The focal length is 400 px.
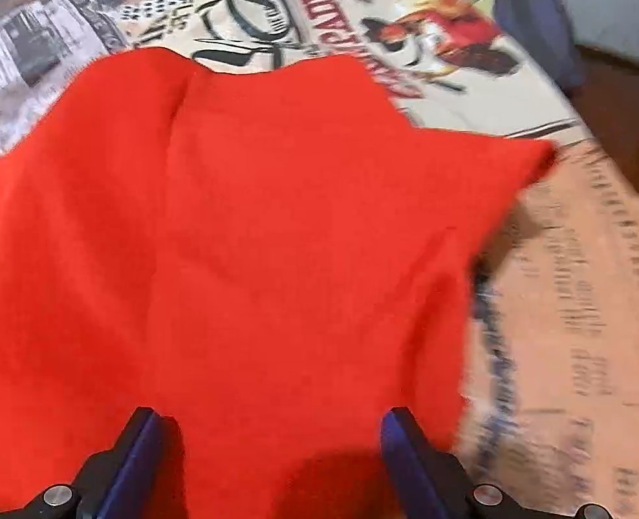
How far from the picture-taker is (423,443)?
0.286ft

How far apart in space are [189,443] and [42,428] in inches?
2.09

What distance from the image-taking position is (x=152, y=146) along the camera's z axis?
15.6 centimetres

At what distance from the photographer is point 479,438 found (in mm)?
139

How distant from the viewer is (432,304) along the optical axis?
0.419 ft

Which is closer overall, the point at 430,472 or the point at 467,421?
the point at 430,472

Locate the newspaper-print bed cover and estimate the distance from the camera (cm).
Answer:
[605,342], 14.4 cm

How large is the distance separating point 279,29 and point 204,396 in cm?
35.0

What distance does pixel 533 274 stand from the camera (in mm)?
174

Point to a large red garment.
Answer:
(204,265)

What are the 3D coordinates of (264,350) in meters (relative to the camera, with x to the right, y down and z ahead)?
(-0.017, 0.028, 0.119)

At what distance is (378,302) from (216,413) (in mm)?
61

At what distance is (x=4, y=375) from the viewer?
0.10 meters

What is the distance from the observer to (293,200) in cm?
14.8

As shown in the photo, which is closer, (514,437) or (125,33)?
(514,437)

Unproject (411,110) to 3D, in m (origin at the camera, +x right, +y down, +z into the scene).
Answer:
(0.062, -0.100, 0.247)

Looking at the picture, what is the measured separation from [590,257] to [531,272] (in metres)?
0.04

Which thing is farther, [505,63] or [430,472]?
[505,63]

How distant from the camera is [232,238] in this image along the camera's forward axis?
0.14 m
